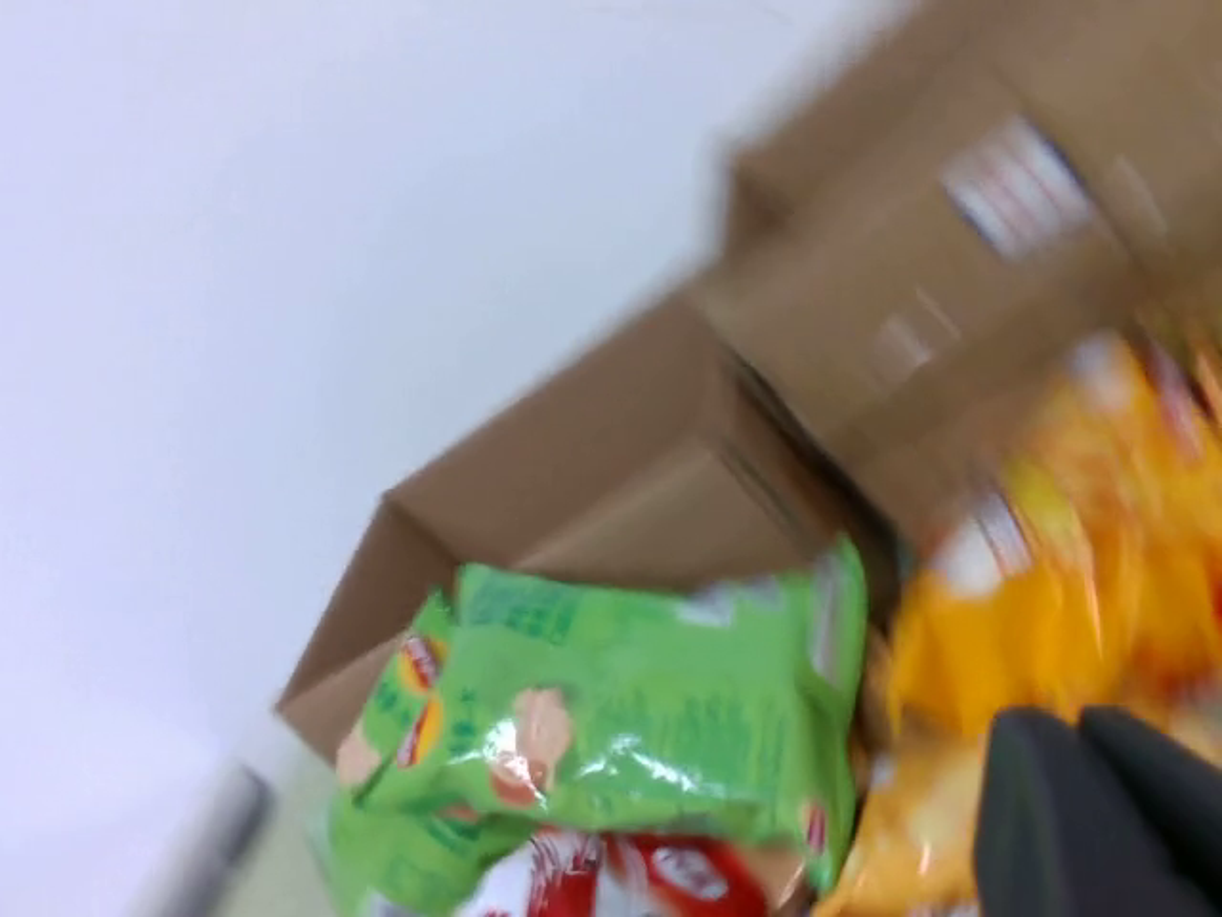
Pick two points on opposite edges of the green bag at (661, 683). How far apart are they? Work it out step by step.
Physical size ≈ 16.8 cm
Edges: (452, 645), (849, 717)
Size in pixels = √((849 − 452)² + (717 − 645)²) = 403 px
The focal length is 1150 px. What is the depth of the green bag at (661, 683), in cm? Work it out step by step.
Distance = focal length × physical size / size in pixels = 1150 × 16.8 / 403 = 47.9 cm
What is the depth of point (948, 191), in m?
0.434
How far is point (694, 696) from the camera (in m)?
0.436
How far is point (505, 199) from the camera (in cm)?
67.5
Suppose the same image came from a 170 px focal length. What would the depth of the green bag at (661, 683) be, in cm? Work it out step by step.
Distance = focal length × physical size / size in pixels = 170 × 16.8 / 403 = 7.1 cm
